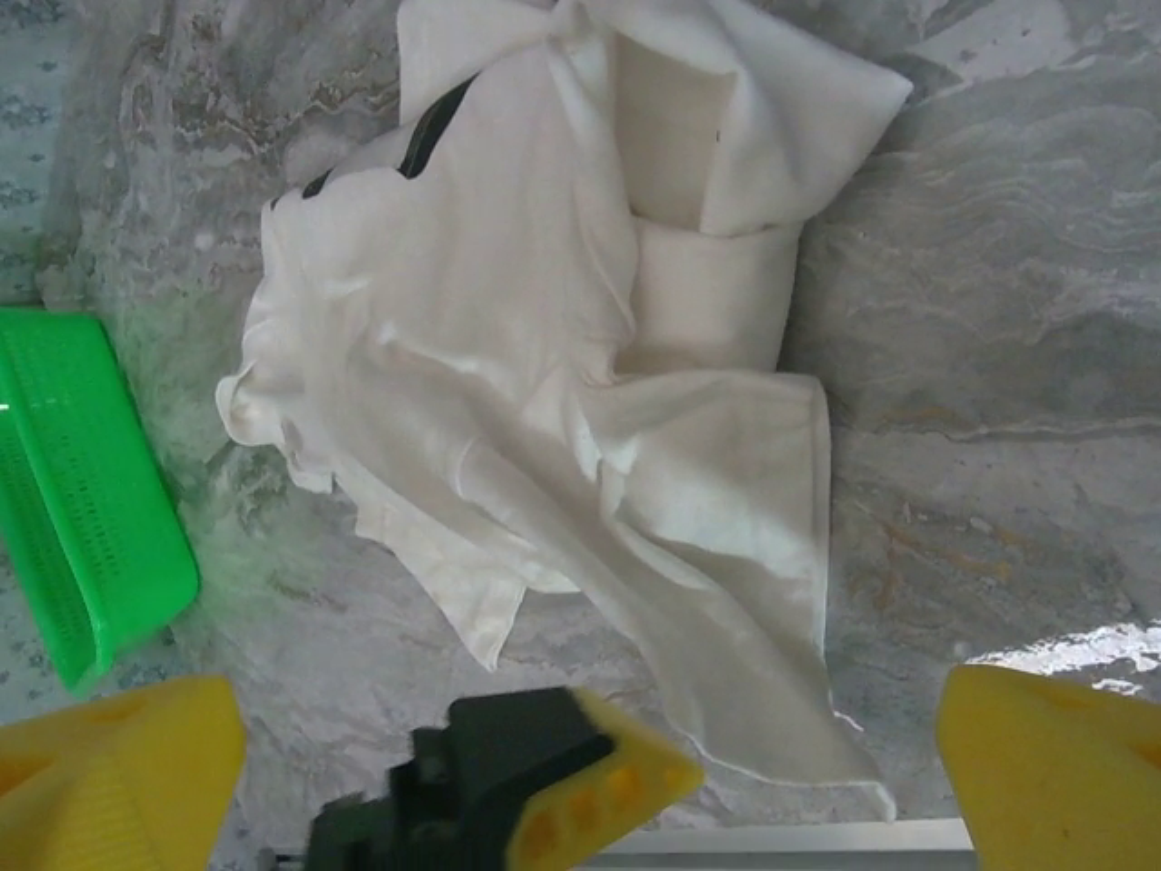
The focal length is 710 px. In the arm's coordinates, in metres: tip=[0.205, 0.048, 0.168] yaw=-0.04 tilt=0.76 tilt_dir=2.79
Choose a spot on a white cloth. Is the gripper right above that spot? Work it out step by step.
White cloth: at (505, 340)
Going straight down, the gripper lands at: (946, 459)
Gap right in the image ~ -0.152 m
Gap up in the image ~ 0.031 m
Image right, in the arm's axes = (cos(yaw), sin(yaw)) = (cos(-0.04), sin(-0.04)) = (0.999, -0.040)
Image up, in the arm's axes = (-sin(yaw), cos(yaw)) = (0.040, 0.999)
Move = gap right * image right + gap up * image up = -0.152 * (0.999, -0.040) + 0.031 * (0.040, 0.999) = (-0.151, 0.037) m
Target = tip + move = (0.205, 0.048) + (-0.151, 0.037) = (0.054, 0.085) m
Length of the move = sqrt((-0.151)**2 + 0.037**2) = 0.155 m
Lined up (within 0.02 m)? 0.155 >= 0.02, so no
